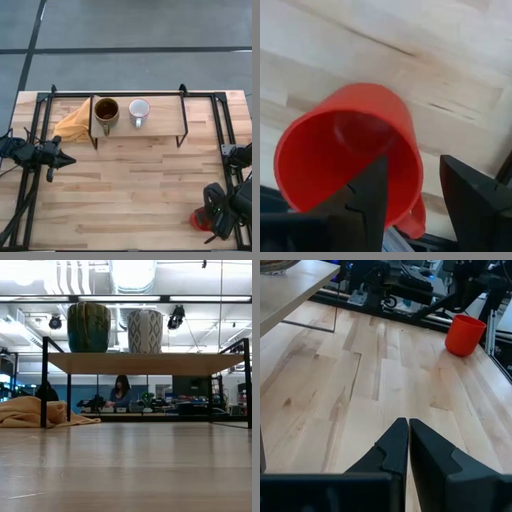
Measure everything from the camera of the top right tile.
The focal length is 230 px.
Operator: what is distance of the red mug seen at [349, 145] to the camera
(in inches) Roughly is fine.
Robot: The depth is 9 in.
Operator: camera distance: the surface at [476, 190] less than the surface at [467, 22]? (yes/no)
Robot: yes
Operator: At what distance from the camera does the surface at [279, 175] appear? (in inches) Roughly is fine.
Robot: 5 in from the camera.
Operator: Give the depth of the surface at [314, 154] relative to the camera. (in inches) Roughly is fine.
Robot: Estimated at 7 in.
